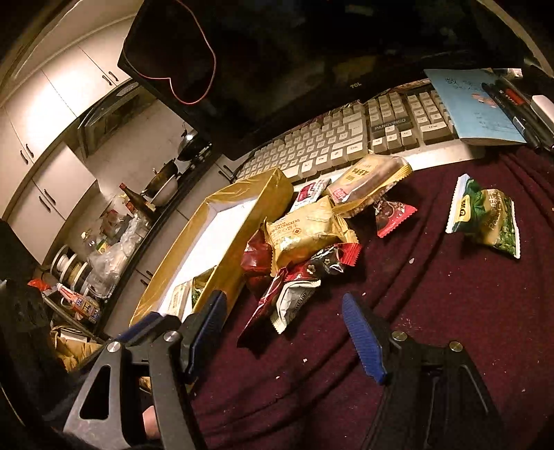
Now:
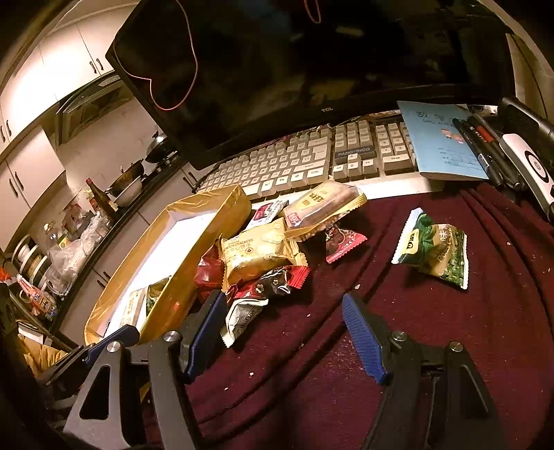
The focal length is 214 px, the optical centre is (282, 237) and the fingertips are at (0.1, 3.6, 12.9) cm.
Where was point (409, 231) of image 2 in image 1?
[459, 198]
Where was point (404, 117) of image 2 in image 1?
[434, 85]
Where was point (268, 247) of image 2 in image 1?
[316, 226]
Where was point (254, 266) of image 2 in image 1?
[303, 247]
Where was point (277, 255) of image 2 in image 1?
[326, 234]
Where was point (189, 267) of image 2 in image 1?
[235, 255]
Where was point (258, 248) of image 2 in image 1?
[306, 227]
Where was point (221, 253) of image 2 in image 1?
[267, 236]
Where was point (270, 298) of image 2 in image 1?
[323, 278]
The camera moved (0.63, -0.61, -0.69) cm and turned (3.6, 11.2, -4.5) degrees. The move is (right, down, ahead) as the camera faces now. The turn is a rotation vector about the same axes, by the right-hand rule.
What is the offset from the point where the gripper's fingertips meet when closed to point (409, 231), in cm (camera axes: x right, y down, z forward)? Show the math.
Match in image 1: (459, 198)
Lens distortion: too large to triangulate
Estimated depth ≈ 13.4 cm
Right of the camera ≈ 9.1 cm
Down from the camera ≈ -0.4 cm
Offset = (right, down, depth) - fingertips = (9.1, -0.4, 13.4) - (0.1, 3.6, 12.9) = (9.0, -4.0, 0.5) cm
Between the fingers? no
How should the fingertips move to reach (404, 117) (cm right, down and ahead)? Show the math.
Match in image 1: (434, 85)
Lens distortion: too large to triangulate
Estimated depth ≈ 21.6 cm
Right of the camera ≈ 16.2 cm
Down from the camera ≈ -15.8 cm
Offset = (right, down, depth) - fingertips = (16.2, -15.8, 21.6) - (0.1, 3.6, 12.9) = (16.1, -19.4, 8.7) cm
Between the fingers? no
